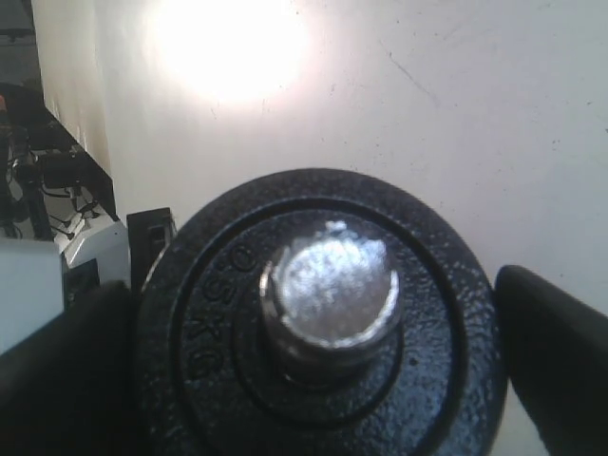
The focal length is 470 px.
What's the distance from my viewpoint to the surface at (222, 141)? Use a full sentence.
In camera coordinates, the surface at (222, 141) has a depth of 18.5 inches.
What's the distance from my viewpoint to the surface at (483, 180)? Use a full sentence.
In camera coordinates, the surface at (483, 180) has a depth of 8.6 inches.
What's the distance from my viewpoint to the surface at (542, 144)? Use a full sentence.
In camera coordinates, the surface at (542, 144) has a depth of 7.6 inches.
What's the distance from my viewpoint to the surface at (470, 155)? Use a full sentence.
In camera coordinates, the surface at (470, 155) has a depth of 8.8 inches.
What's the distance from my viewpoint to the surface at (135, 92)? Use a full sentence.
In camera coordinates, the surface at (135, 92) has a depth of 28.7 inches.
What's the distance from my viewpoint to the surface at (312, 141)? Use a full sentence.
In camera coordinates, the surface at (312, 141) has a depth of 13.2 inches.
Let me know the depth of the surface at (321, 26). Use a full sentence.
The z-distance from the camera to the surface at (321, 26) is 12.4 inches.
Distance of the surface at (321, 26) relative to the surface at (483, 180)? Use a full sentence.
The real-world distance between the surface at (483, 180) and the surface at (321, 26) is approximately 6.4 inches.
